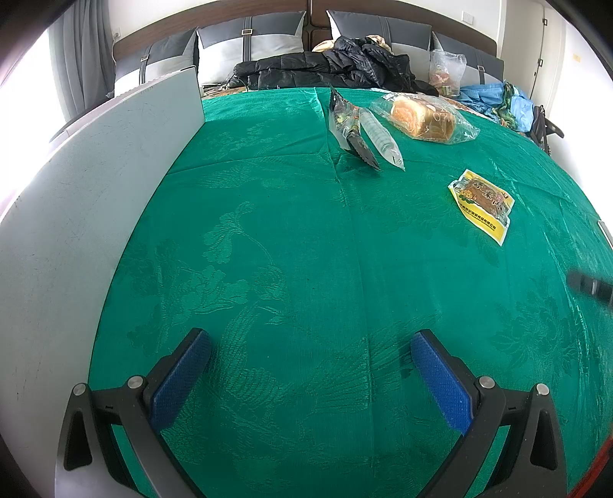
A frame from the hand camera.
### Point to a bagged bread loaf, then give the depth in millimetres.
(423,116), 226 mm

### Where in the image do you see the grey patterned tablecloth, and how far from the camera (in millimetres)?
not in frame

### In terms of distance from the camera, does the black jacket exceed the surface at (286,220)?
yes

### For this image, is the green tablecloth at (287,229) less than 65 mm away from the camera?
no

